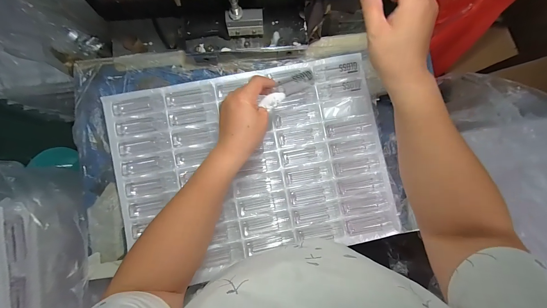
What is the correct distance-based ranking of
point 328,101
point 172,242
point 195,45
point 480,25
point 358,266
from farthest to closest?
point 480,25
point 328,101
point 195,45
point 172,242
point 358,266

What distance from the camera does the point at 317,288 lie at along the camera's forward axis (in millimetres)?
209

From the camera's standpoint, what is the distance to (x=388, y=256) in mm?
772

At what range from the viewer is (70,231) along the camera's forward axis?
1.296ft

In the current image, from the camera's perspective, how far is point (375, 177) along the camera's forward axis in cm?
42.1

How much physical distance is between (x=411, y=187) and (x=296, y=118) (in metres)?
0.208

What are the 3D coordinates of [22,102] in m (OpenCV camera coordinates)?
(-0.898, -0.183, 0.851)

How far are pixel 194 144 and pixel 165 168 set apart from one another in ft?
0.202

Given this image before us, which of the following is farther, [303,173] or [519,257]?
[303,173]

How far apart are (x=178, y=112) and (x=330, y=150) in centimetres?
27.4

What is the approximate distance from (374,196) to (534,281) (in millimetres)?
222

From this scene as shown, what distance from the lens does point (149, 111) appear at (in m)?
0.412

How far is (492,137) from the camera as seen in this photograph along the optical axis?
0.559 m

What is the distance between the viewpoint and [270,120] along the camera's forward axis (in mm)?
413

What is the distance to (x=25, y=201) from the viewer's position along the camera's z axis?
35.1 centimetres

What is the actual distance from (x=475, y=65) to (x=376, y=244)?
0.619m

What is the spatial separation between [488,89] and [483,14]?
19.6 cm

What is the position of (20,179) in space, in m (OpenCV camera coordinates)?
(-0.361, 0.036, 0.338)

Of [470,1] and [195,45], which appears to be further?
[470,1]

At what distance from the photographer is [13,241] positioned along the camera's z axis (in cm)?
34.1

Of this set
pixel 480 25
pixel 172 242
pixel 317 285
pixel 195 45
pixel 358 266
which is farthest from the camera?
pixel 480 25

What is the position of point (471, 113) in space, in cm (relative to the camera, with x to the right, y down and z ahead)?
(50.9, -10.4, 60.9)

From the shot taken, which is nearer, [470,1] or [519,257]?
[519,257]
